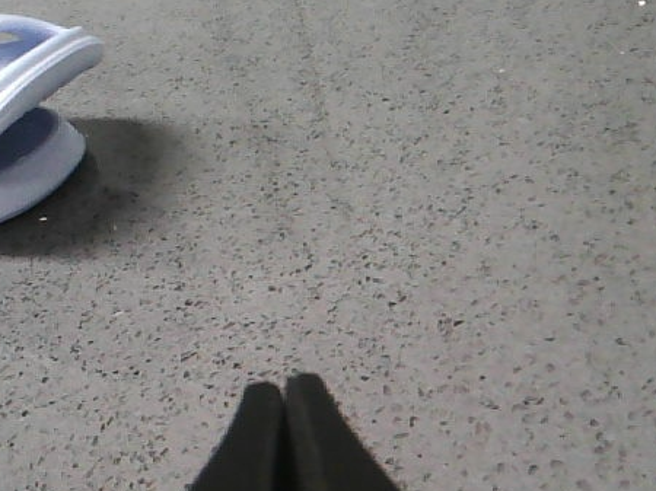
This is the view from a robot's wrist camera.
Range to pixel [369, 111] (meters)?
In this image, the depth of pixel [369, 111] is roughly 0.326 m.
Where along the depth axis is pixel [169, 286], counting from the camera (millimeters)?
From the viewpoint of this photo, pixel [169, 286] is 269 mm away.
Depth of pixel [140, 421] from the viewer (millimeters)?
From where the picture was taken, pixel [140, 421] is about 226 mm away.
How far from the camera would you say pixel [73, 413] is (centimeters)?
From the lens, pixel [73, 413] is about 23.4 cm away.
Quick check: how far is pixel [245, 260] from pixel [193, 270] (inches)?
Taking depth into account, pixel [245, 260] and pixel [193, 270] are 0.8 in apart.
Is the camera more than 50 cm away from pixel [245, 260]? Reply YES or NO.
NO
